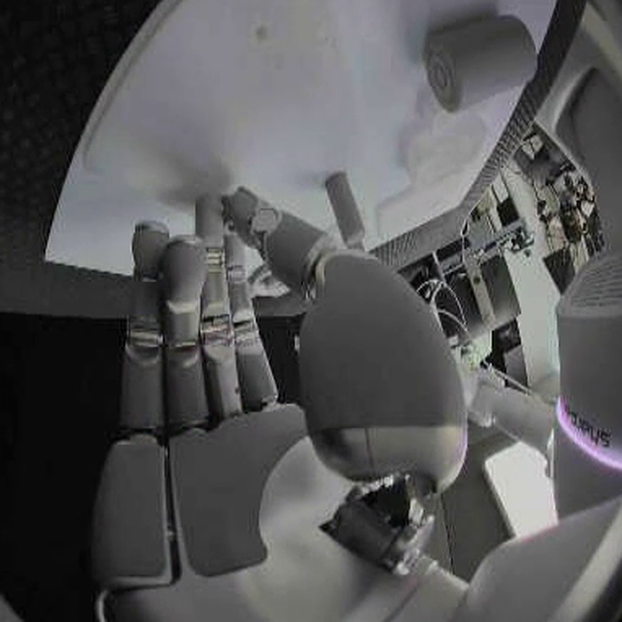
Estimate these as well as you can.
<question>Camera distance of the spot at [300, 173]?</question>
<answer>12.7 cm</answer>
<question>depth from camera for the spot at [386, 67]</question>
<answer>7.7 cm</answer>
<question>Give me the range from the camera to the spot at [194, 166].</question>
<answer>8.7 cm</answer>
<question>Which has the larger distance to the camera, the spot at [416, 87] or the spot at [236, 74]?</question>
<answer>The spot at [416, 87]</answer>
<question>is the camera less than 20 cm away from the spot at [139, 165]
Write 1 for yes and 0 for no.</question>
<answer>1</answer>
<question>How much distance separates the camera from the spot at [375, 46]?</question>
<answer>6.6 cm</answer>
